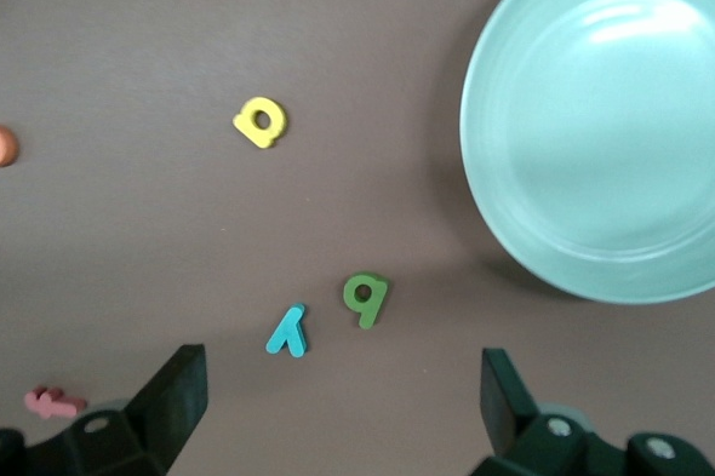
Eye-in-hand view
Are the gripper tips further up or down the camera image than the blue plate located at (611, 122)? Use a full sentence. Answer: The gripper tips are further down in the camera image.
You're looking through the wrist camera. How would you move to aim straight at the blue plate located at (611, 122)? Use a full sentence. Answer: Pointing the fingers straight at the blue plate located at (611, 122) calls for a shift of 143 mm right and 85 mm up.
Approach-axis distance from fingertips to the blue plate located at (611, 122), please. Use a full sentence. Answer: In the gripper's forward direction, the gap from the tips to the blue plate located at (611, 122) measures 108 mm.
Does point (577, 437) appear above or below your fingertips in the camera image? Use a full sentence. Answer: In the camera image, point (577, 437) is below the fingertips.
